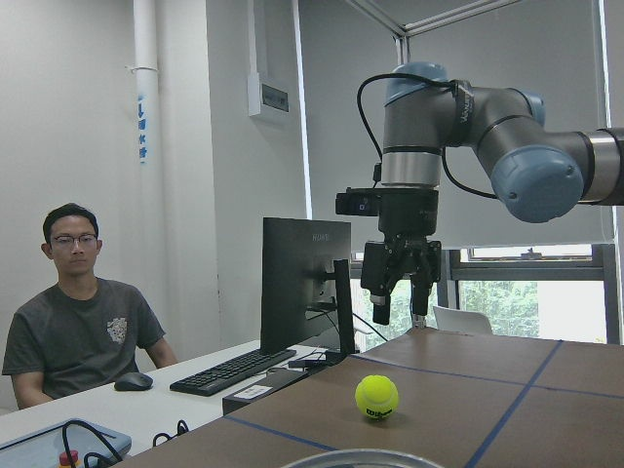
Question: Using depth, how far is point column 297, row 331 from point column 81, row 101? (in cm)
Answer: 193.5 centimeters

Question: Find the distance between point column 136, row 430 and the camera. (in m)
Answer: 0.940 meters

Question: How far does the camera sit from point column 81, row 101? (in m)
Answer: 2.359 meters

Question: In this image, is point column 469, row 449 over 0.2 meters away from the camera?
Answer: Yes

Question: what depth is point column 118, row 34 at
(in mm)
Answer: 2552 millimeters

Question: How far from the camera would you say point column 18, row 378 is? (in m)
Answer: 1.412 meters

